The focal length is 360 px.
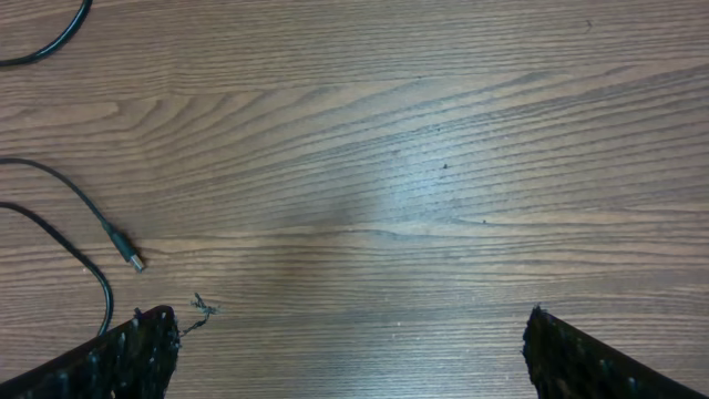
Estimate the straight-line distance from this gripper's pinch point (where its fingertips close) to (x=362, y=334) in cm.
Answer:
21.8

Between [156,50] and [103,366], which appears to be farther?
[156,50]

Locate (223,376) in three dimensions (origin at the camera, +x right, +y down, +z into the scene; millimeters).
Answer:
(-112, 149, 302)

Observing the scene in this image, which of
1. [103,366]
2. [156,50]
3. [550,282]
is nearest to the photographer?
[103,366]

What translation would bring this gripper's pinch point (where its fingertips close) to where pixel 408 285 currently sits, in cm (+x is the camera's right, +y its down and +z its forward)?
(4.5, 3.7, 20.4)

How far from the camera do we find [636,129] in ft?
0.979

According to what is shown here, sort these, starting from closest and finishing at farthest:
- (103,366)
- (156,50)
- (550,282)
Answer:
(103,366) < (550,282) < (156,50)

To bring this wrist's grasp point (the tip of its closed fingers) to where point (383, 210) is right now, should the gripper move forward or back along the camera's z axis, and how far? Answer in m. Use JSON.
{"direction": "forward", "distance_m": 0.207}

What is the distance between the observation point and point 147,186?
31.1 cm

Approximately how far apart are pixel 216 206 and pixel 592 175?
31.8cm

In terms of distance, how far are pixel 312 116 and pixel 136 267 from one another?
0.195 metres

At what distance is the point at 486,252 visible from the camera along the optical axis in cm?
29.8

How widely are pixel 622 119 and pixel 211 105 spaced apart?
1.149ft

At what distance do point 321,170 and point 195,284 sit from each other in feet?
0.477

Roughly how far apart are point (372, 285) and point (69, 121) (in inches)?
11.97

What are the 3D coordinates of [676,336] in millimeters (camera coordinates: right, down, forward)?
(261, 111, 290)

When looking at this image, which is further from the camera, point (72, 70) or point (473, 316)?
point (72, 70)

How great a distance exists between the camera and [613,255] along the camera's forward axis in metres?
0.294

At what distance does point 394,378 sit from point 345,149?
0.196 m

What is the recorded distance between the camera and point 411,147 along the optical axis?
30.4 centimetres

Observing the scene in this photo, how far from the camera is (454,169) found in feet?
0.991

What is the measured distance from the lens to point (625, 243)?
0.295 meters

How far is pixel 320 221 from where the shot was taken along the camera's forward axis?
30.4 cm

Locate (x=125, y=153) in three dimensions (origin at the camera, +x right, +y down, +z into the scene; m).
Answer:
(-0.202, -0.041, 0.313)

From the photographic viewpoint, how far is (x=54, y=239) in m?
0.312

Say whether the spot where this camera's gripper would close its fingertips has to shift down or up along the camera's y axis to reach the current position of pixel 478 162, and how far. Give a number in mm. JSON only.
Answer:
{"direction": "up", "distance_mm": 66}
